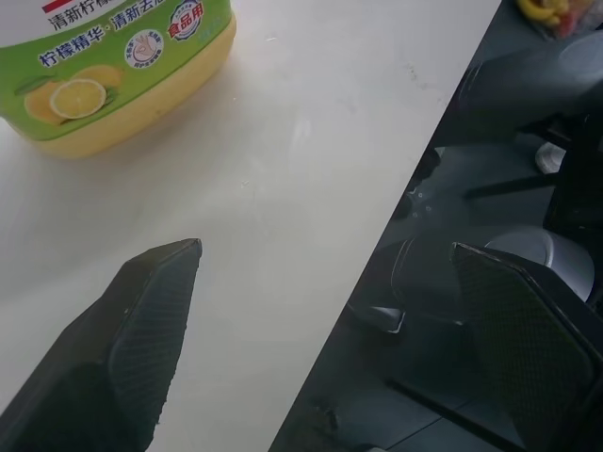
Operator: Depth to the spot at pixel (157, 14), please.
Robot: About 14.8cm
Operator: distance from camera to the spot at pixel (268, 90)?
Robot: About 25.1cm
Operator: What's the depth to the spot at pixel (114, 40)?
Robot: About 14.3cm
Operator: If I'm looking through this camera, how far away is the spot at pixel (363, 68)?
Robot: About 26.2cm
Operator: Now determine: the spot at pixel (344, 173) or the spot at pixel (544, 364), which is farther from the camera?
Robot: The spot at pixel (344, 173)
